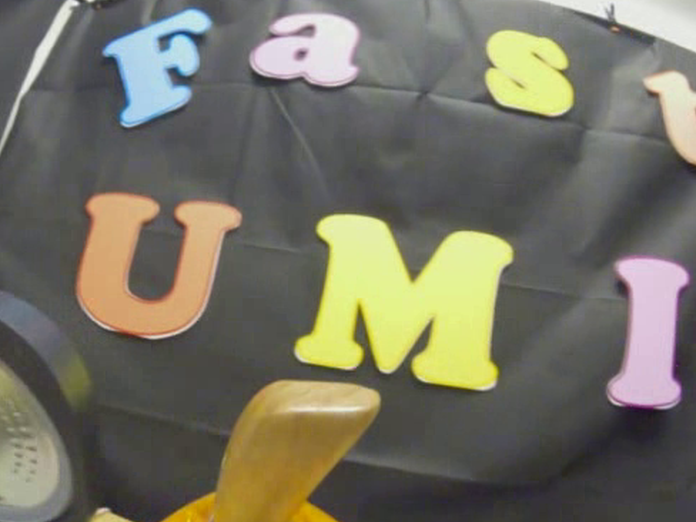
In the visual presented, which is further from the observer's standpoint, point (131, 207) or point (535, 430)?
point (131, 207)

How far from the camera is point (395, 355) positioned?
0.735 metres

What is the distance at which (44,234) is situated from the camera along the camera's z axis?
2.488ft

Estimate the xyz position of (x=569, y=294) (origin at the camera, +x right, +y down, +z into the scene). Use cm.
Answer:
(39.3, 5.2, 73.5)

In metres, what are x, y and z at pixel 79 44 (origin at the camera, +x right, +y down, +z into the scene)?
(-0.618, -0.653, 0.886)

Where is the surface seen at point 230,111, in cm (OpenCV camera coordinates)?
(-21.7, -34.3, 84.8)

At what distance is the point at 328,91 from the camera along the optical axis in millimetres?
846

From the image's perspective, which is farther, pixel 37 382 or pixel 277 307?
pixel 277 307

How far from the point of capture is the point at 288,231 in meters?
0.798

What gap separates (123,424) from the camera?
0.679m

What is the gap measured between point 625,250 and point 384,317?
1.583 feet

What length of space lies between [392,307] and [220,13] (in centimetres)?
83.4

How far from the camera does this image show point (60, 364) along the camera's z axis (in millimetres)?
210

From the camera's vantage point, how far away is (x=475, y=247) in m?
0.778

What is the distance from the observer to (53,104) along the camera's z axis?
2.753 feet

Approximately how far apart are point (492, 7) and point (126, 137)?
0.891 metres

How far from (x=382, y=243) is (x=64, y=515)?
66.3cm

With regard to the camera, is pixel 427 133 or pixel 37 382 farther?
pixel 427 133

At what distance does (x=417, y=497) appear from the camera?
65.8 centimetres

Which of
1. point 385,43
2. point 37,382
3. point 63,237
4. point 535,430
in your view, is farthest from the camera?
point 385,43

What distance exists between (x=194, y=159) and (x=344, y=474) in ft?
2.307

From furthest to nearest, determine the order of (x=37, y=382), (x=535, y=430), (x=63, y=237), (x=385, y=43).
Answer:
(x=385, y=43) → (x=63, y=237) → (x=535, y=430) → (x=37, y=382)

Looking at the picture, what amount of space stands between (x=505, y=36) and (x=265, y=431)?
3.440ft
